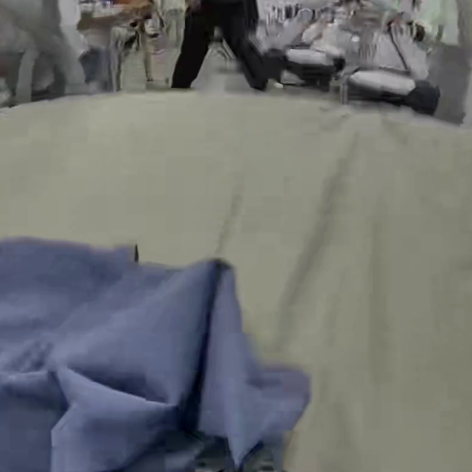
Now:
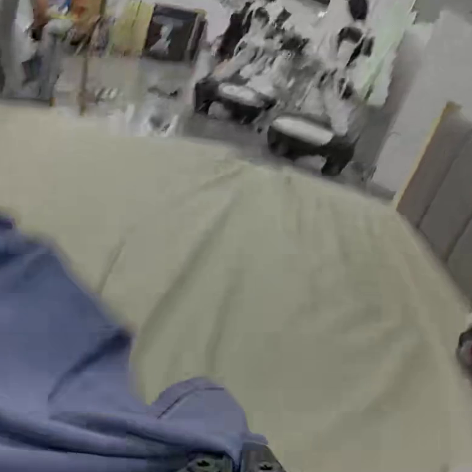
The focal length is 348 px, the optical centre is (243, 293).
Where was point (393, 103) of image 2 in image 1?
[468, 38]
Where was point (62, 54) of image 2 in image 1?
[118, 45]
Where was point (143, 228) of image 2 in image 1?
[252, 189]
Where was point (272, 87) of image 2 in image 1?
[338, 46]
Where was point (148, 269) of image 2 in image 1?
[270, 234]
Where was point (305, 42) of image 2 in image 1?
out of view
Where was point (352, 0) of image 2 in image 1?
out of view
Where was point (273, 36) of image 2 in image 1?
out of view
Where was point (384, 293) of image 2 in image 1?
out of view
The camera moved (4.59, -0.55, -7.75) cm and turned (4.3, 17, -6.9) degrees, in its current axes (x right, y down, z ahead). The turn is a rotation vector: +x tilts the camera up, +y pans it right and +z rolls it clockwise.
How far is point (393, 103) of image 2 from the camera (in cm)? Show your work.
Match in image 1: (468, 38)
Lens distortion: too large to triangulate
Estimated depth ≈ 249.3 cm
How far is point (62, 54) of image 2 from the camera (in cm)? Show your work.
Match in image 1: (118, 45)
Lens distortion: too large to triangulate
Estimated depth ≈ 108.0 cm
